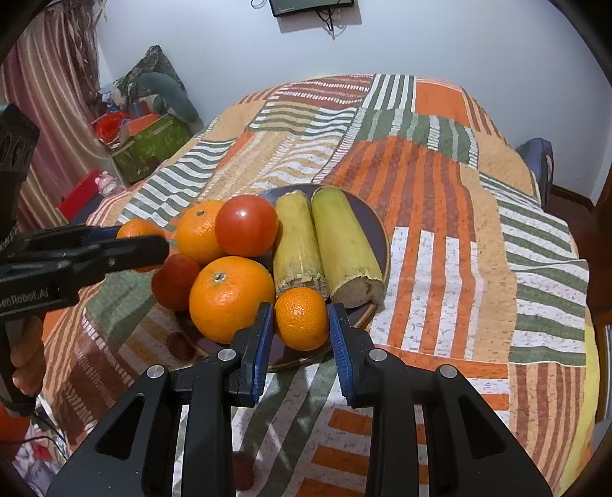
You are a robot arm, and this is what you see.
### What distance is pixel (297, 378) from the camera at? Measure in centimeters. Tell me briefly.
13.2 cm, roughly.

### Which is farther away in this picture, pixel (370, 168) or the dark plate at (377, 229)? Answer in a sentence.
My answer is pixel (370, 168).

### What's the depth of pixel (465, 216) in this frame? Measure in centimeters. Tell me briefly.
Maybe 18.3 cm.

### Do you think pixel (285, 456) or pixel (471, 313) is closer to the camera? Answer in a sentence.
It's pixel (285, 456).

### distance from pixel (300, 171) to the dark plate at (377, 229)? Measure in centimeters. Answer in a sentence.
The distance is about 15.9 cm.

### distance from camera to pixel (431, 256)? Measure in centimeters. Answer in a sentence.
It's 16.9 cm away.

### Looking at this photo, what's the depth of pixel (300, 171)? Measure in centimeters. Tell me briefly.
About 29.7 cm.

